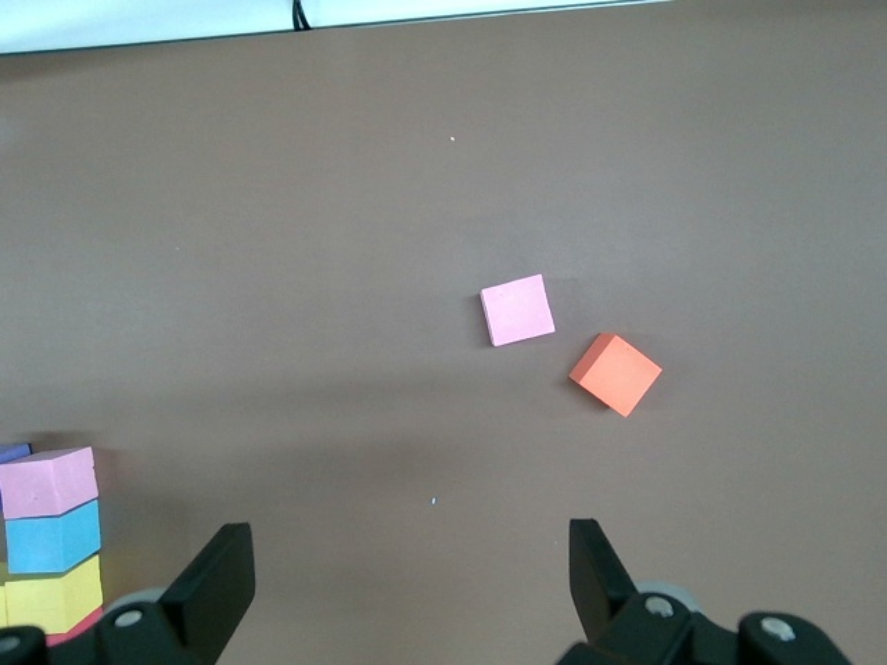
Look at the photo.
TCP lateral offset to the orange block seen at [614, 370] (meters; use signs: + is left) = -0.18
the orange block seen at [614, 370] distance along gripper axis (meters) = 0.37
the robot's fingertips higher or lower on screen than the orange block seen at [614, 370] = lower
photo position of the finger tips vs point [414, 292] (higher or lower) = lower
